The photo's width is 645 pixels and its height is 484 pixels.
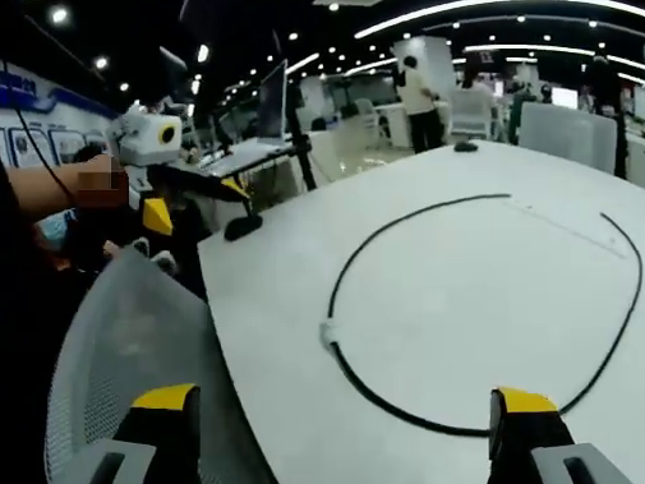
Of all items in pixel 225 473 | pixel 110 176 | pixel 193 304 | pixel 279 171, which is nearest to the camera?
pixel 225 473

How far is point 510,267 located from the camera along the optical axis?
305 millimetres

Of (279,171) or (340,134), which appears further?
(340,134)

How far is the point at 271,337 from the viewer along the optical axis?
1.031 feet

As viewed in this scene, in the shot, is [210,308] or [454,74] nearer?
[210,308]

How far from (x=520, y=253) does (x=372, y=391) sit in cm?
29.6

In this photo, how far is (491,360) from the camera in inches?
8.05

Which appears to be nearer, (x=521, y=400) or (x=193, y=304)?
(x=521, y=400)

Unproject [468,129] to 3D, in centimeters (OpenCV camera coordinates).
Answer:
(164.3, -132.3, 258.8)

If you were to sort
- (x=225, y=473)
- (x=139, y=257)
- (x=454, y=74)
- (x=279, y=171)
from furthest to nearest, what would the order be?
(x=454, y=74) > (x=279, y=171) > (x=139, y=257) > (x=225, y=473)

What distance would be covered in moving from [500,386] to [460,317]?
0.319 ft

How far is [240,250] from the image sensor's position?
55.3cm

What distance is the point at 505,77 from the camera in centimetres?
257.9

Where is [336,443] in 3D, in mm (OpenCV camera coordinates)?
(10, 168, 180)

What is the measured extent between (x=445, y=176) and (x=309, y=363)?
0.595 meters

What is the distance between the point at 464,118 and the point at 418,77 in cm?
94.6

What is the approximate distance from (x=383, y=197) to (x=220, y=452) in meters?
0.579

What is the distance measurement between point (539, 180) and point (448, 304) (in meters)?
0.529

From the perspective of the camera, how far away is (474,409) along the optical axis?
0.557ft

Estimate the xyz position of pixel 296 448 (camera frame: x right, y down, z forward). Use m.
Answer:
(-0.024, 0.177, 0.182)

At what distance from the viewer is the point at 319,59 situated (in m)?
4.863

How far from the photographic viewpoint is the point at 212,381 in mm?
274

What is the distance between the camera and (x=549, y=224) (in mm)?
359
